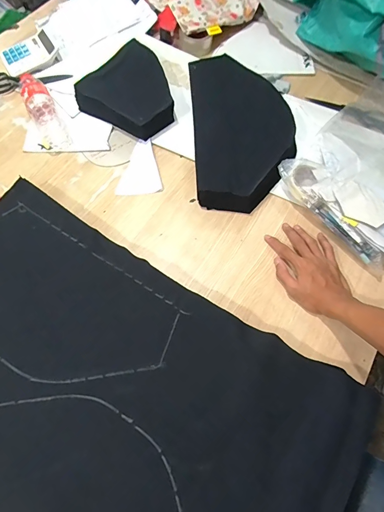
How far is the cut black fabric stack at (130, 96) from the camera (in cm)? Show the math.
Edge pixels: (79, 111), (154, 53)
Physical span ≈ 22.9 cm
Span in the image = √((154 − 79)² + (111 − 53)²) = 95 px
Focal length ≈ 330 px
Depth = focal length × physical span ÷ span in the image = 330 × 22.9 ÷ 95 = 79.5 cm
